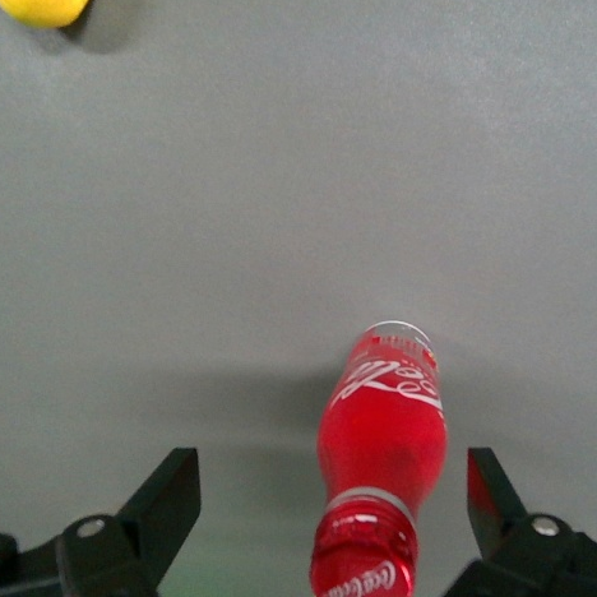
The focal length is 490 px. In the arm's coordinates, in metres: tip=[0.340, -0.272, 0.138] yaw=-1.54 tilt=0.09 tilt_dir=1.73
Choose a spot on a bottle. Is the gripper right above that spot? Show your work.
Bottle: pixel (383, 419)
Where the gripper would land: (326, 460)
Offset right in the image ≈ 0.017 m
Offset up in the image ≈ 0.010 m
Image right, in the arm's axes = (cos(yaw), sin(yaw)) = (cos(-1.54), sin(-1.54)) = (0.031, -1.000)
Image up, in the arm's axes = (-sin(yaw), cos(yaw)) = (1.000, 0.031)
Move = offset right × image right + offset up × image up = 0.017 × (0.031, -1.000) + 0.010 × (1.000, 0.031) = (0.011, -0.017) m
Goal = tip + move = (0.340, -0.272) + (0.011, -0.017) = (0.351, -0.289) m
Distance to move = √(0.011² + (-0.017)²) = 0.02025 m
Lined up (within 0.02 m)? 0.02025 ≥ 0.02, so no
